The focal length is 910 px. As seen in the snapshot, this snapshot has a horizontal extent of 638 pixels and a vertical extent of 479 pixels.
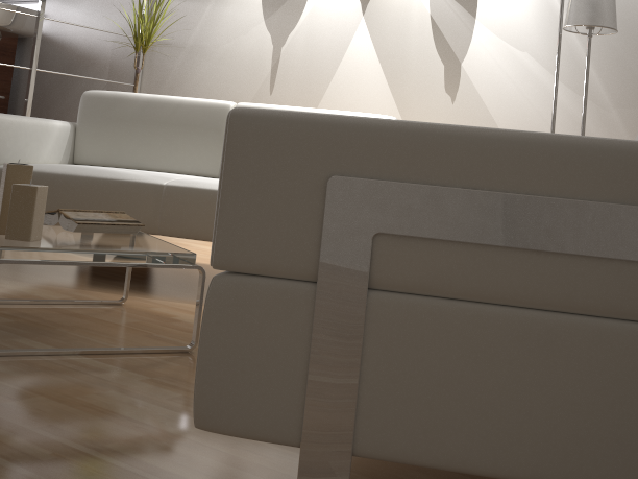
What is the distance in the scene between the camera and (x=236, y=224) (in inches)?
44.8

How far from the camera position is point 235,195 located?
44.7 inches

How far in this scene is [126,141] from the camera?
4.10 metres

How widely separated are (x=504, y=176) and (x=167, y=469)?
83 cm

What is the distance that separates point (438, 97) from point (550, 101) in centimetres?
60

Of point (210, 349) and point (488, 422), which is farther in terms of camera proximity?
point (210, 349)

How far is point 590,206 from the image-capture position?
1.03m

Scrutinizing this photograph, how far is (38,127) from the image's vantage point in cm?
386

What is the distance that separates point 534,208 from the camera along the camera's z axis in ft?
3.44

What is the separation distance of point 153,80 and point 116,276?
235 centimetres

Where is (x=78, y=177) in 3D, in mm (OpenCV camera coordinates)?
(-897, -234, 3492)

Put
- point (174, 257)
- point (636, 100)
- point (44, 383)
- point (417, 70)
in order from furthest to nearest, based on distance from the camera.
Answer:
point (417, 70), point (636, 100), point (174, 257), point (44, 383)

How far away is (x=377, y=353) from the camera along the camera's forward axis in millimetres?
1104

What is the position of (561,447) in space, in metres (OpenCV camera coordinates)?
(0.27, 0.23, 1.06)

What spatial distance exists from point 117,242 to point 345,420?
1.52 metres

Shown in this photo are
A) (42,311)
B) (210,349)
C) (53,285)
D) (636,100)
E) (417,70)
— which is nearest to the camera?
(210,349)

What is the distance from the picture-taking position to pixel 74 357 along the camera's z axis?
7.55 feet

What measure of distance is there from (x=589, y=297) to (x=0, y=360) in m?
1.56

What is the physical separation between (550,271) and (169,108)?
3242mm

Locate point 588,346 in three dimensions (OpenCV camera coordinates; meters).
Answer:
(0.30, 0.12, 1.05)

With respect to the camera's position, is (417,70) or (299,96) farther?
(299,96)

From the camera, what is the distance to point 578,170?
104 cm

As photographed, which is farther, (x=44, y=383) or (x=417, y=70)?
(x=417, y=70)
